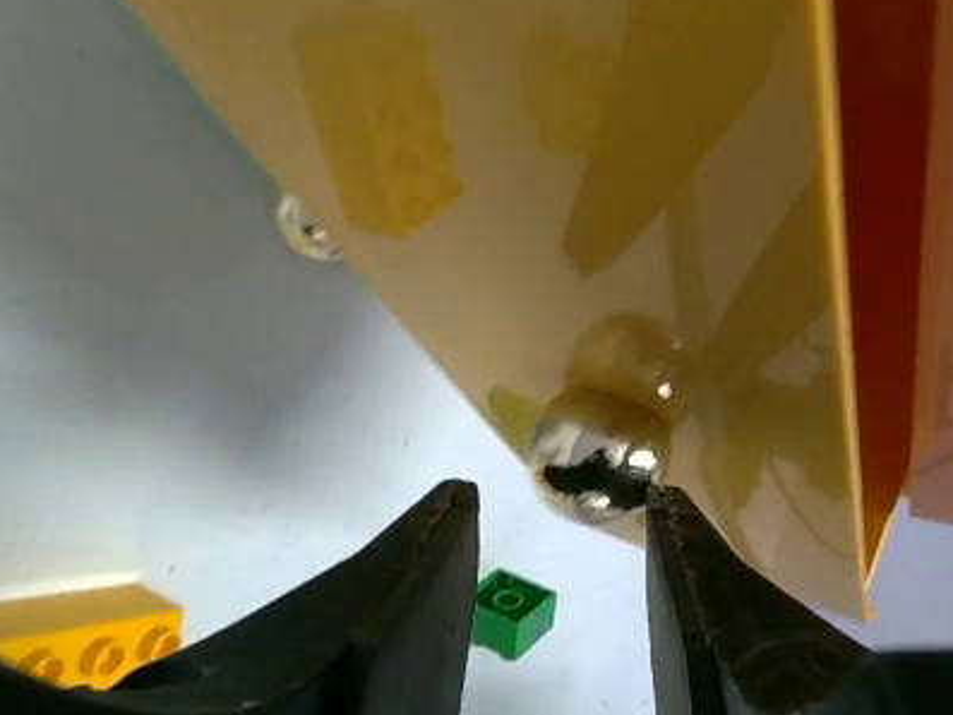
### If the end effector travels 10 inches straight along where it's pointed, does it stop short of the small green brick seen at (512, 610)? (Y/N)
N

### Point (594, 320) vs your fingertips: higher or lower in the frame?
higher

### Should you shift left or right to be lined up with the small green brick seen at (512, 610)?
left

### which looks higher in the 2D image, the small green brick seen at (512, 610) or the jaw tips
the jaw tips

